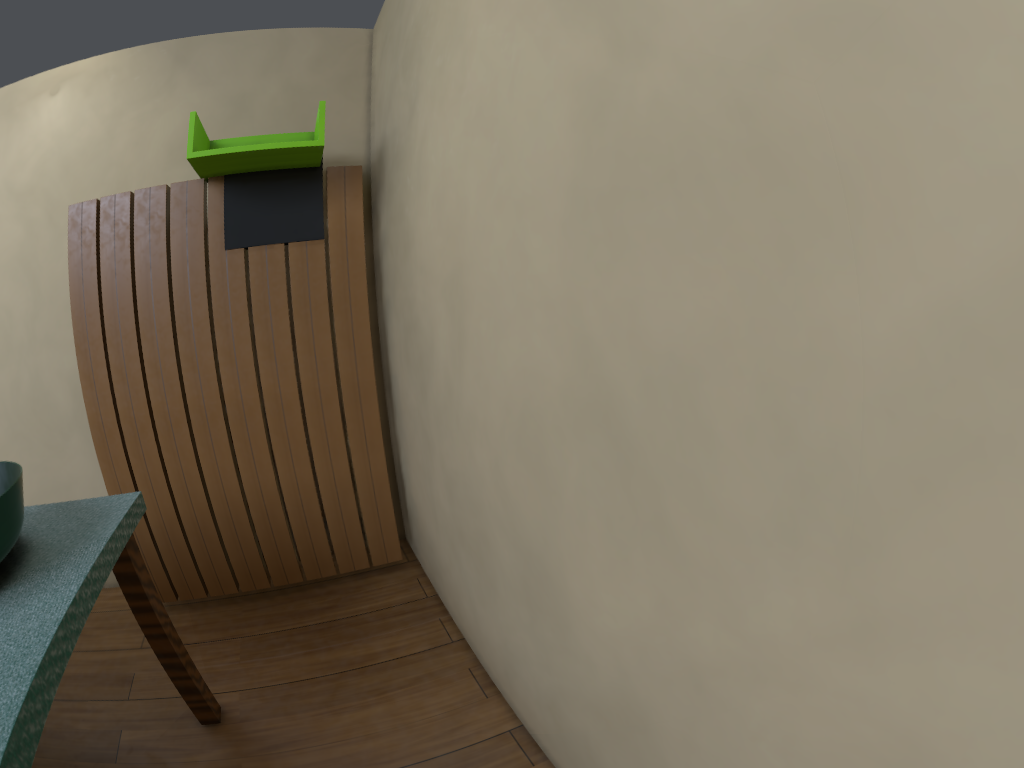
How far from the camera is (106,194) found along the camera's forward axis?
1143 millimetres

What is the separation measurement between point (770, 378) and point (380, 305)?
5.260 feet

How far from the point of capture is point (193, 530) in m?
1.327

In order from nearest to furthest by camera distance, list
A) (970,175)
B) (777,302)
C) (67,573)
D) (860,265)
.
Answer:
(970,175) < (860,265) < (777,302) < (67,573)

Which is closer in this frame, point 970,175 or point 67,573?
point 970,175

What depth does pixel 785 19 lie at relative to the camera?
0.713ft

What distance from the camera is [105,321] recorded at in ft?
3.533

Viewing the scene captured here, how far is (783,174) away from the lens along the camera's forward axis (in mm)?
270

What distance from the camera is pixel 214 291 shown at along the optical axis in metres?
1.262

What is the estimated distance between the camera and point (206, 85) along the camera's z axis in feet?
4.073

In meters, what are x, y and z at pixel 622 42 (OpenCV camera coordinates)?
(0.120, -0.372, 0.377)

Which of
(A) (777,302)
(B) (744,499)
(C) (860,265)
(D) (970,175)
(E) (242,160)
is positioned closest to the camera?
(D) (970,175)

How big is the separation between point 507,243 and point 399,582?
4.916ft

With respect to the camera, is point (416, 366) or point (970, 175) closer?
point (970, 175)

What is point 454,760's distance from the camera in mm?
860

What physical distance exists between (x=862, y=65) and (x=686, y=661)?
1.968 feet

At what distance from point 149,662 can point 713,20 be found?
6.945 ft

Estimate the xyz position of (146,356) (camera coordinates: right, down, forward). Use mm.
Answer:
(-1258, -95, 1175)

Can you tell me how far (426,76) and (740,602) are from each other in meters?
1.228

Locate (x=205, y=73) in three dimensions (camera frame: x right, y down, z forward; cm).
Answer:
(-127.3, -129.0, 122.3)

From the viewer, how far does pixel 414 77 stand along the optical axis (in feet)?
3.348

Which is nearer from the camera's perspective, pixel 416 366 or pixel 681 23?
pixel 681 23

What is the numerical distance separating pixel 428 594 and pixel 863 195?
5.790 ft
